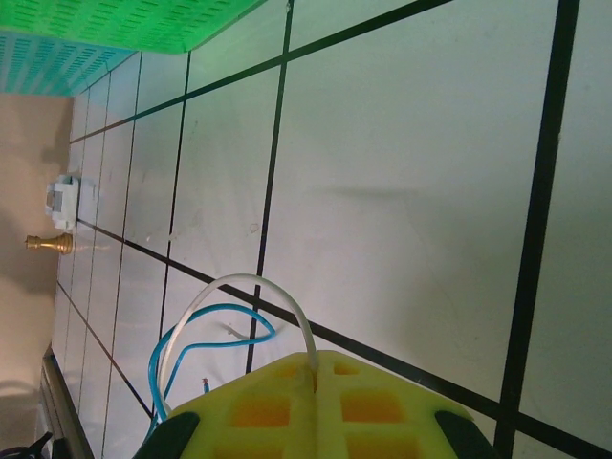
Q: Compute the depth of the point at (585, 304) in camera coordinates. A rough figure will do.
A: 7 cm
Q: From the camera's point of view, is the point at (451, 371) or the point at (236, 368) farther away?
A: The point at (236, 368)
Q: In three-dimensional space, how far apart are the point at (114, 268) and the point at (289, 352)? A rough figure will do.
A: 24 cm
